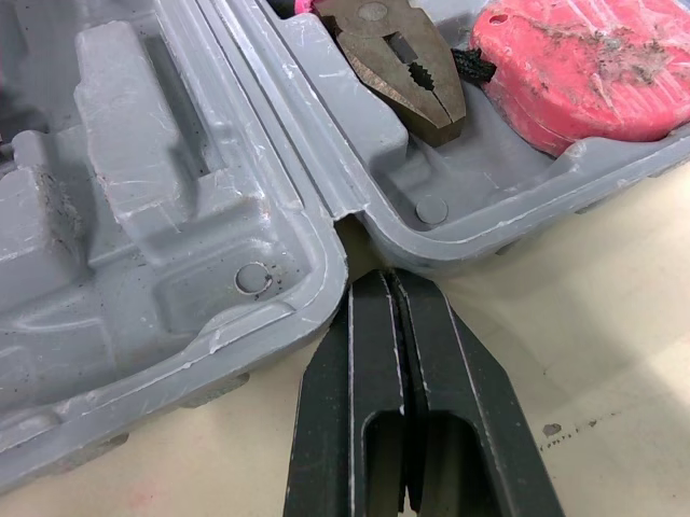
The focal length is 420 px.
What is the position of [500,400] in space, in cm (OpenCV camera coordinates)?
(2.2, 2.0, 6.1)

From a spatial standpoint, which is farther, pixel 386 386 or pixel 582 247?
pixel 582 247

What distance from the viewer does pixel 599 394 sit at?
0.297ft

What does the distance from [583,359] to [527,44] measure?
0.262 ft

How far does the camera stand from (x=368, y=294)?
0.087 meters

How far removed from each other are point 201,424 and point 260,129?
0.065 m

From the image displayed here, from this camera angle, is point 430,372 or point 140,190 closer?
point 430,372

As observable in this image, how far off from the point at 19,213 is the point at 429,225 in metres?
0.092

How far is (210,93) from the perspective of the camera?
10.7cm

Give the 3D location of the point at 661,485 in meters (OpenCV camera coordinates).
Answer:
(0.063, 0.045, 0.084)

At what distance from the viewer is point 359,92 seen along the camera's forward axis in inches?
4.19

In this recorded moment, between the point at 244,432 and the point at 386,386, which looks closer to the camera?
the point at 386,386

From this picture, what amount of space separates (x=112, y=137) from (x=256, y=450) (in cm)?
7.8

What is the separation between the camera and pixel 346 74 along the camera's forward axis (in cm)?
10.9

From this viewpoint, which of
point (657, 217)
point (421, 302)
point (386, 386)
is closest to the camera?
point (386, 386)

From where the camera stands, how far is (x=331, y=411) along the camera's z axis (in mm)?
61

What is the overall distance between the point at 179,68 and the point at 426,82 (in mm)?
69

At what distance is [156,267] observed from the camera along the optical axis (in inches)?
3.74

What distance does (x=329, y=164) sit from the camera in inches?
3.76

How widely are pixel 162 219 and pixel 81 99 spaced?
0.135 feet

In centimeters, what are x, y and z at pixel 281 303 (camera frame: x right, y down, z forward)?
(-1.2, 0.8, 7.8)

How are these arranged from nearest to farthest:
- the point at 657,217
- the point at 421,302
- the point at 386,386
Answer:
the point at 386,386 < the point at 421,302 < the point at 657,217

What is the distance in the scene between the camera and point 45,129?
0.113m
